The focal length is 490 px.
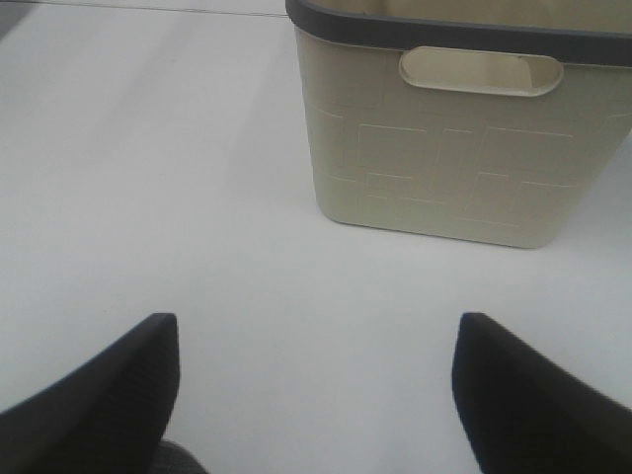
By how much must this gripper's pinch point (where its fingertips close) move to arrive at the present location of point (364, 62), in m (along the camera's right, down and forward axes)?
(0.029, -0.127, 0.180)

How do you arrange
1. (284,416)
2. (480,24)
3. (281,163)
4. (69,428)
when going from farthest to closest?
(281,163)
(284,416)
(480,24)
(69,428)

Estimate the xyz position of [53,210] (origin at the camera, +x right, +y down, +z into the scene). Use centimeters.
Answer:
(-25.3, -0.9, 48.0)

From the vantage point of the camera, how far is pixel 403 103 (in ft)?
1.05

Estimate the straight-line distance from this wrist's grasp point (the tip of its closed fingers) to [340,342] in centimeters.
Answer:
27.5

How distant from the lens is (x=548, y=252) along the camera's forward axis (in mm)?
438

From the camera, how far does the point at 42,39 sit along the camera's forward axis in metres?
0.68

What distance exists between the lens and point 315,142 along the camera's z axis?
374 mm

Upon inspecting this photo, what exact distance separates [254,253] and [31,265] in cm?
19.7

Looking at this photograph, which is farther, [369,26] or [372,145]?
[372,145]

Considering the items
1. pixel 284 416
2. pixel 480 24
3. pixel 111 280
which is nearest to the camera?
pixel 480 24

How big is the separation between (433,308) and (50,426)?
36.1 cm

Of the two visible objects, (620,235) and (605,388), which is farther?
(620,235)

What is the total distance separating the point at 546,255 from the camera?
43.5cm

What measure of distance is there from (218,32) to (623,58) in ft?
1.79

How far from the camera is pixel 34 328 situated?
40.2 cm

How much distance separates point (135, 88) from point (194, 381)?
388 millimetres

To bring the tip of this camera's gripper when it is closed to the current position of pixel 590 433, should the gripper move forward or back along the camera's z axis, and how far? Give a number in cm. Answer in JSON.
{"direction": "back", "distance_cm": 5.0}

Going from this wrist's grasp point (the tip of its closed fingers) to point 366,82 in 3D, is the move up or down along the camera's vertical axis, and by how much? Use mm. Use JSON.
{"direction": "up", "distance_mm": 118}

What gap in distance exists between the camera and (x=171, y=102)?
23.04 inches

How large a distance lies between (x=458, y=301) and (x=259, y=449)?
19.2 cm

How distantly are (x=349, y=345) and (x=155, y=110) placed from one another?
363 millimetres

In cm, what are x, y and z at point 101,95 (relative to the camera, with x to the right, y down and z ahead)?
(-25.7, -14.9, 59.7)

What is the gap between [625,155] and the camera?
512mm

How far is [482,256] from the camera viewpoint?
1.431 ft

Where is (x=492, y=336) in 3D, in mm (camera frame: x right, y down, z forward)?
(37, 24, 104)
